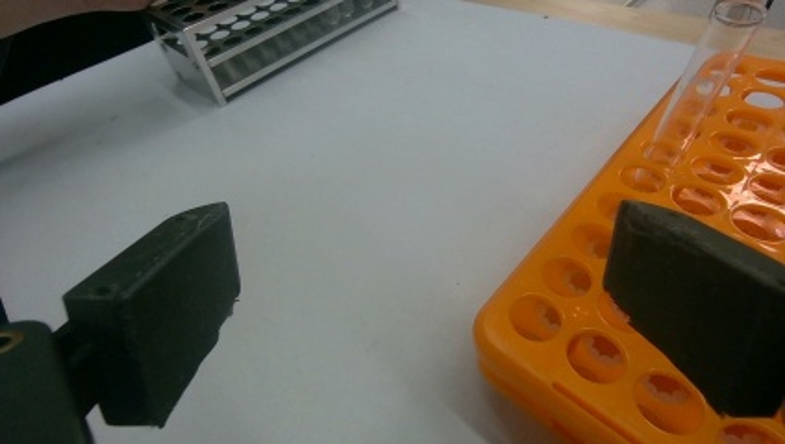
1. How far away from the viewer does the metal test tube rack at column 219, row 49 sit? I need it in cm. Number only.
35.4
